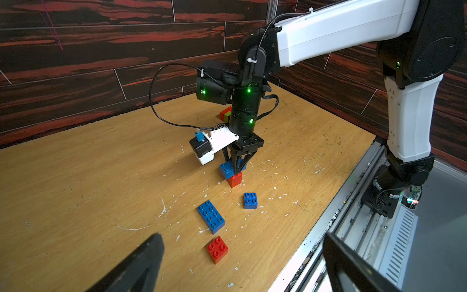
Along the gripper's axis, how far is the red brick at column 234, row 180 ahead of the jaws (inches)? Answer: 11.1
Should you shift left or right to be lined up with the red brick at column 234, row 180? Answer: left
